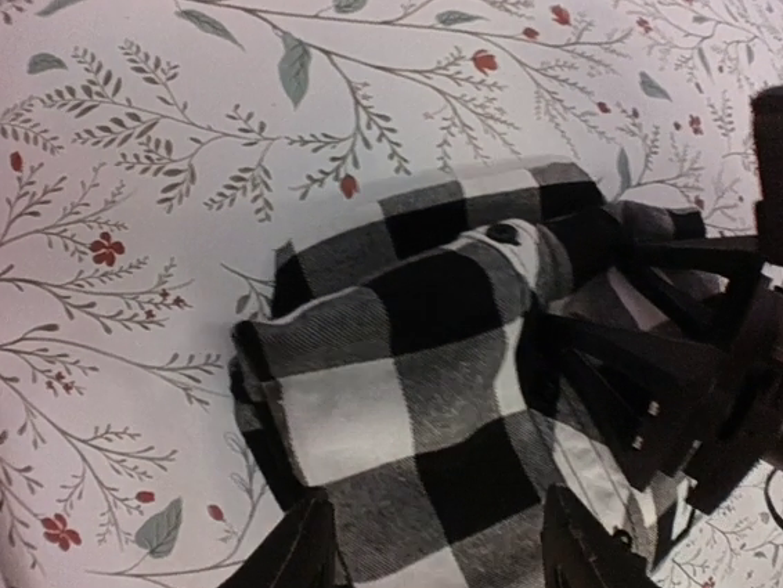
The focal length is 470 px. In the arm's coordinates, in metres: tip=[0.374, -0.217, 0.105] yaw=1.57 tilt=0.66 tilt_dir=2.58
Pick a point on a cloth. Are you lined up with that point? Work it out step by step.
Cloth: pixel (392, 388)
Going straight down, the gripper lands at: (373, 445)
Offset right in the picture ~ 0.006 m
Offset up in the picture ~ 0.019 m
Picture right, in the arm's axes = (cos(yaw), sin(yaw)) = (cos(1.57), sin(1.57)) = (0.001, 1.000)
Picture up, in the arm's axes = (-sin(yaw), cos(yaw)) = (-1.000, 0.001)
Move = offset right * picture right + offset up * picture up = 0.006 * (0.001, 1.000) + 0.019 * (-1.000, 0.001) = (-0.019, 0.006) m
New position = tip + move = (0.374, -0.217) + (-0.019, 0.006) = (0.355, -0.211) m
Length of the move = sqrt((-0.019)**2 + 0.006**2) = 0.01992 m
Lined up (within 0.02 m)? 0.01992 < 0.02, so yes
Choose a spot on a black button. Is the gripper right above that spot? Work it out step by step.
Black button: pixel (502, 234)
Going straight down, the gripper lands at: (373, 445)
Offset right in the picture ~ 0.054 m
Offset up in the picture ~ 0.075 m
Picture right, in the arm's axes = (cos(yaw), sin(yaw)) = (cos(1.57), sin(1.57)) = (0.001, 1.000)
Picture up, in the arm's axes = (-sin(yaw), cos(yaw)) = (-1.000, 0.001)
Move = offset right * picture right + offset up * picture up = 0.054 * (0.001, 1.000) + 0.075 * (-1.000, 0.001) = (-0.075, 0.054) m
New position = tip + move = (0.374, -0.217) + (-0.075, 0.054) = (0.299, -0.163) m
Length of the move = sqrt((-0.075)**2 + 0.054**2) = 0.092 m
Lined up (within 0.02 m)? 0.092 >= 0.02, so no
